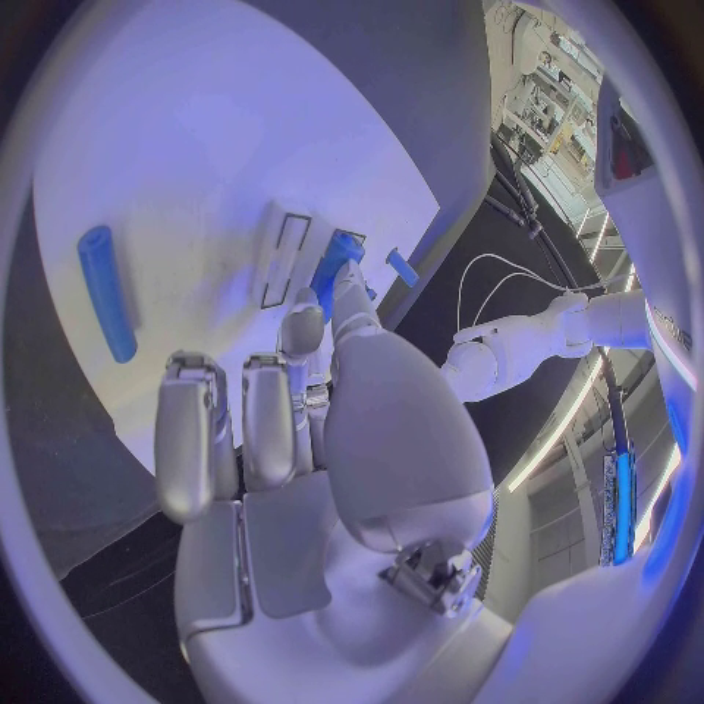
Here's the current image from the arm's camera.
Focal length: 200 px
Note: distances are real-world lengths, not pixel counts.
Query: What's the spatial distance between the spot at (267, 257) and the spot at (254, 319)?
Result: Approximately 1.9 inches
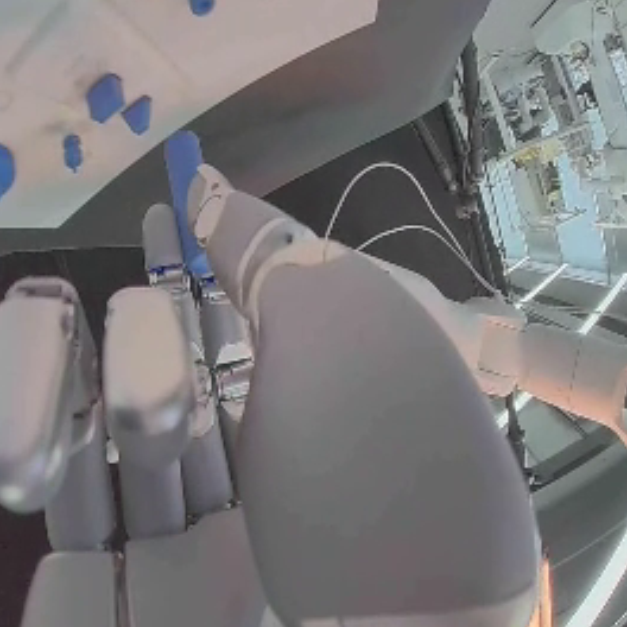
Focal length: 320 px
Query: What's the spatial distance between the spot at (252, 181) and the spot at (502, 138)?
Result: Approximately 122.3 inches
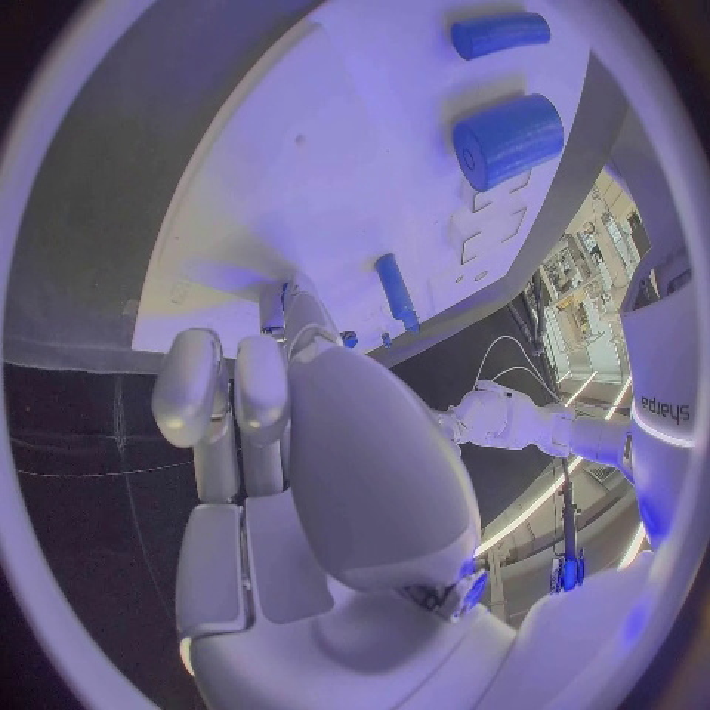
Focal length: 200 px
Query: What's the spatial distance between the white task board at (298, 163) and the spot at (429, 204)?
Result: Approximately 3.8 inches
